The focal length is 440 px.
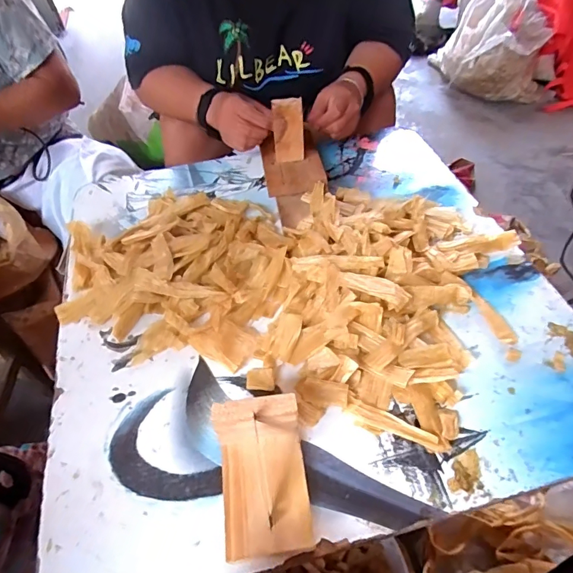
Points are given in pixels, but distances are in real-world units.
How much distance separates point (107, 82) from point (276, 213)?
197.3 centimetres

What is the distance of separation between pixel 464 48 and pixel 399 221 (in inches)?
60.50

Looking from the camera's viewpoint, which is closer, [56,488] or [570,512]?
[56,488]

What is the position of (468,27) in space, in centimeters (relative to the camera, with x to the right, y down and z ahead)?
(71.4, -101.6, 173.7)

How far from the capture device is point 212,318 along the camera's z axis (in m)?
0.510

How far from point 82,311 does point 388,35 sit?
2.397 ft

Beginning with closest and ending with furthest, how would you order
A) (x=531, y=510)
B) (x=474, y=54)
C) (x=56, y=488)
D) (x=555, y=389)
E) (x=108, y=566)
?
(x=108, y=566), (x=56, y=488), (x=555, y=389), (x=531, y=510), (x=474, y=54)

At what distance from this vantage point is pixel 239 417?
38.2 centimetres

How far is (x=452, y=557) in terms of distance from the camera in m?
0.793

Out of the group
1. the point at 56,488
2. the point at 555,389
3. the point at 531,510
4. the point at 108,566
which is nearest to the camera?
the point at 108,566

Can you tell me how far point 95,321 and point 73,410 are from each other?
11.5cm

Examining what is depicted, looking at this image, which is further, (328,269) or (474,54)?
(474,54)

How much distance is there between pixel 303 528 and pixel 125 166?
726 mm

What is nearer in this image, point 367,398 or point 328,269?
point 367,398

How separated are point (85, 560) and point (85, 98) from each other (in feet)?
6.519

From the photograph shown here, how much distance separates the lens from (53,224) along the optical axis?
87.5 centimetres

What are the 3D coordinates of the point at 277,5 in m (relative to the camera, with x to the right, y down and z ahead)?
(-0.015, -0.498, 0.784)

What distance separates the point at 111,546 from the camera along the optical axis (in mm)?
379

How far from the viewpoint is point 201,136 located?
867 millimetres

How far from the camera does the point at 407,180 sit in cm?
68.9

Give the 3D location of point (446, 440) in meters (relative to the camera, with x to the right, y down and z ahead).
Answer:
(0.150, 0.144, 0.415)

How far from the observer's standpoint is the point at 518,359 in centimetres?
47.6

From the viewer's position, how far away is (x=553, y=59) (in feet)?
5.769
